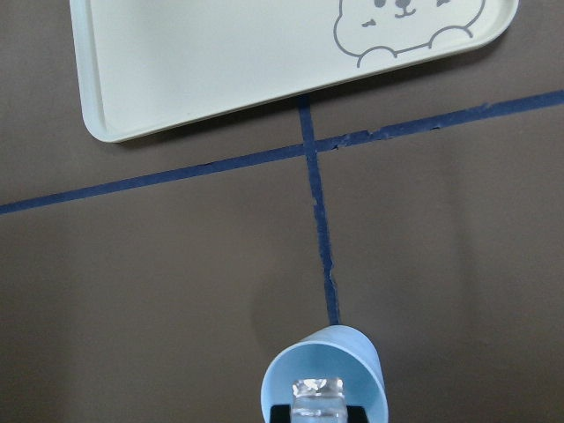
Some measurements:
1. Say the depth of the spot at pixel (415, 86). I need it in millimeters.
311 millimeters or so.
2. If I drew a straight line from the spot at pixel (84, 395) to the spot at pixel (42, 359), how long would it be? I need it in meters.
0.061 meters or so.
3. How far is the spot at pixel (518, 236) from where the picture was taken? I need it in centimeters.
Maybe 28.7 centimeters.
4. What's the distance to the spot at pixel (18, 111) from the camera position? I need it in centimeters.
43.4 centimeters or so.
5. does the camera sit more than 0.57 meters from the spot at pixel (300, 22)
no
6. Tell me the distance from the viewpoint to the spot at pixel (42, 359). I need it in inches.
Maybe 16.3 inches.
